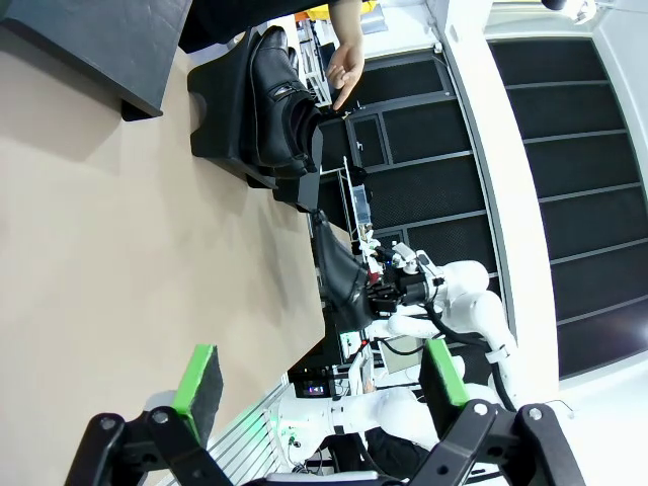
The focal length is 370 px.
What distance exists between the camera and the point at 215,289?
20.91 inches

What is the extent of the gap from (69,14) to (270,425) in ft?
3.190

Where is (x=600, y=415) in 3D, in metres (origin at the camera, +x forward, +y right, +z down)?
(3.149, 3.315, 1.993)

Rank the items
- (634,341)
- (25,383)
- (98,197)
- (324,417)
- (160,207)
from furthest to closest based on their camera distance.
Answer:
(634,341)
(324,417)
(160,207)
(98,197)
(25,383)

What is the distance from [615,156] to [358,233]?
3785 mm

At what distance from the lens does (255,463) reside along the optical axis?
0.790 metres

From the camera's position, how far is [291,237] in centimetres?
99.5

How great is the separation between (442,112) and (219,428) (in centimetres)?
509.3

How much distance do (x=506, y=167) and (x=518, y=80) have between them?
1.296m

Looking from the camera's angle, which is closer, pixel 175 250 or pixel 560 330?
pixel 175 250

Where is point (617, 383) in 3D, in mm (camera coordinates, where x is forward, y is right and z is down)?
(3446, 3832, 1754)

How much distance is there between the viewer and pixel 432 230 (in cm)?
475.5

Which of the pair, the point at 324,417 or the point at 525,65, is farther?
the point at 525,65

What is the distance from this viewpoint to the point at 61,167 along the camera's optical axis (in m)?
0.267

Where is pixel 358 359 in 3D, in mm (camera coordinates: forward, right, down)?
(2501, 251, 783)

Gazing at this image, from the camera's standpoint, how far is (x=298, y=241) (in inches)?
41.36

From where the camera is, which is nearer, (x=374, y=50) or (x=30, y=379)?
(x=30, y=379)

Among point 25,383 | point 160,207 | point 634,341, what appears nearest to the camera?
point 25,383

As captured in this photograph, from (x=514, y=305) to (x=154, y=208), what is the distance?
445.1 centimetres

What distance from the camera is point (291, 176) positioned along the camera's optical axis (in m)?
0.662

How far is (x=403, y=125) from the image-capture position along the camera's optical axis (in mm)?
4872

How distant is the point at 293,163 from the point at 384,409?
0.661 m

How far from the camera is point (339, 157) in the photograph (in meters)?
5.206
